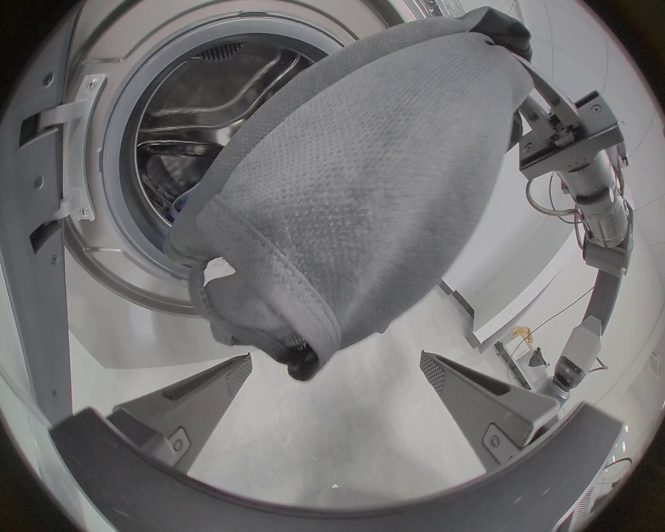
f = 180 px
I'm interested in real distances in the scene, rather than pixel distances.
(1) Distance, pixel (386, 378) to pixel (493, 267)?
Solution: 88.7 inches.
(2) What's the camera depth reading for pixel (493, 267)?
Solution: 72.2 inches.
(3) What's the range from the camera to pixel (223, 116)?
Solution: 10.5 inches.
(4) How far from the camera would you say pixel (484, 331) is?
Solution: 50.9 inches.
